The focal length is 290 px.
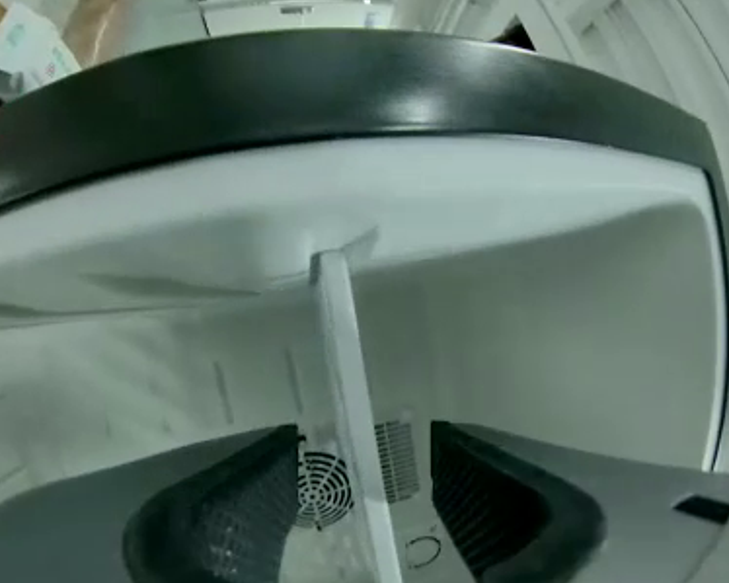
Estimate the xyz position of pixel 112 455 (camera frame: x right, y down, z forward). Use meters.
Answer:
(-0.241, 0.158, 0.208)

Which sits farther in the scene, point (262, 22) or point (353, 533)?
point (262, 22)

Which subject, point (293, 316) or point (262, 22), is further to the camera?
point (262, 22)

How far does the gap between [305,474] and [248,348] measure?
0.400 ft

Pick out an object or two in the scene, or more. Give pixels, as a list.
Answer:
- shelf (344, 377)

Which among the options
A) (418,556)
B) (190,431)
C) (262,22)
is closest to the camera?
(190,431)

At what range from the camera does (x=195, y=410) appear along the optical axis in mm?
226

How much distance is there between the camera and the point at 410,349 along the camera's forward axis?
26.6cm

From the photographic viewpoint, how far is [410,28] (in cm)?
288.1

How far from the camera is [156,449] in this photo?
0.712 feet

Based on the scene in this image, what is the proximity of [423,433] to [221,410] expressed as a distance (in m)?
0.186

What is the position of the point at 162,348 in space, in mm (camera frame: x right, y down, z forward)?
(-177, 50, 227)

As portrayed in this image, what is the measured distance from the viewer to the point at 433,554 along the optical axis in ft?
0.857

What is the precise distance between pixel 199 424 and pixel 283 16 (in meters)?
3.932

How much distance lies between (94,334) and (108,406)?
0.069 m

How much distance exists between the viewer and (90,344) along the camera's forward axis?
0.704 feet

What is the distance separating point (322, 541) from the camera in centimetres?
23.8

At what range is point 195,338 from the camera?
0.759 feet
